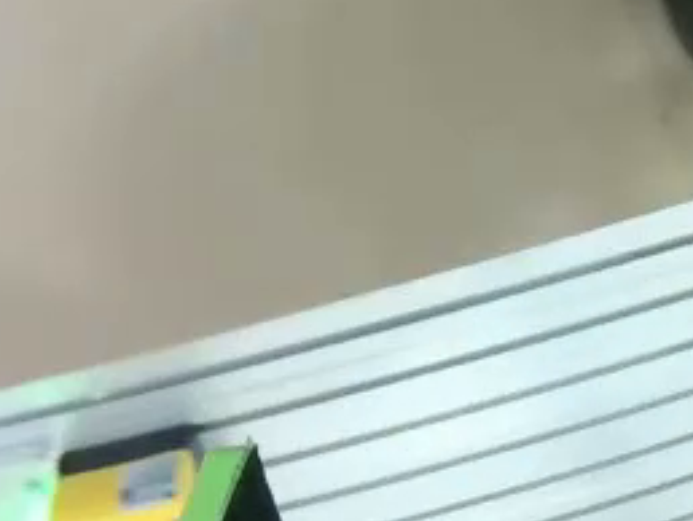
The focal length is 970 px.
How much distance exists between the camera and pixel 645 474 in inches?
19.98

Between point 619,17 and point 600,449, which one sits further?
point 600,449

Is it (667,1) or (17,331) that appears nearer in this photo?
(667,1)

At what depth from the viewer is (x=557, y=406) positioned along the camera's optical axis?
1.579ft

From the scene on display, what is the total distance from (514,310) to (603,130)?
0.630 ft

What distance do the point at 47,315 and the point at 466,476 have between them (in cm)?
27.5

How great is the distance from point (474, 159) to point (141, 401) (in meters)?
0.255

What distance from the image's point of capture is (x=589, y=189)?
0.281 metres

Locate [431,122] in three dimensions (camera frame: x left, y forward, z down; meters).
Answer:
(-0.023, 0.269, -0.038)

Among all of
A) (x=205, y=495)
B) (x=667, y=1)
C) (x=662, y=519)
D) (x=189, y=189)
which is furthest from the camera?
(x=662, y=519)

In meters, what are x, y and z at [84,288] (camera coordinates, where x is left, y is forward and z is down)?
(0.079, 0.288, 0.009)

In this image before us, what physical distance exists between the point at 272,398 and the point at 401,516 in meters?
0.103

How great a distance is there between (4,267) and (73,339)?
0.031 metres

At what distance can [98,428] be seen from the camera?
471mm

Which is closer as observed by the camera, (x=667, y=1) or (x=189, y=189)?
(x=667, y=1)

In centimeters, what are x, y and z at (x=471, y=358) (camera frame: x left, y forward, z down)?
(-5.9, 46.5, 4.7)

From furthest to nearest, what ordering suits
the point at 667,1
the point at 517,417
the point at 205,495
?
the point at 517,417 > the point at 667,1 > the point at 205,495

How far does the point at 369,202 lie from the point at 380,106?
29mm

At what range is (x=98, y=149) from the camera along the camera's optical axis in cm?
26.8

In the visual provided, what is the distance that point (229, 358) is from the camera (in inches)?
18.05

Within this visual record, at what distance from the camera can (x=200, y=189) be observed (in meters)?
0.275

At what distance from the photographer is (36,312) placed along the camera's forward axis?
292mm

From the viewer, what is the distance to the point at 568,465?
50.1 cm
